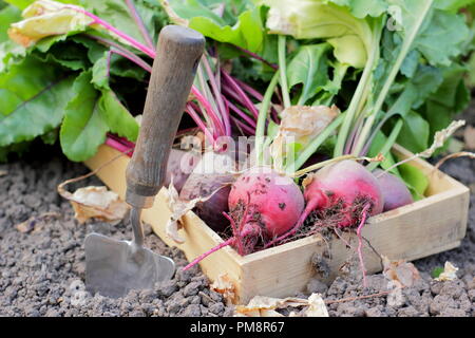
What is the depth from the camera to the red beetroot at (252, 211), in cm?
64.2
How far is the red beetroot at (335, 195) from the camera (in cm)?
65.6
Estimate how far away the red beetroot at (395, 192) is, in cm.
70.6
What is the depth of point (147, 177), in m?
0.621
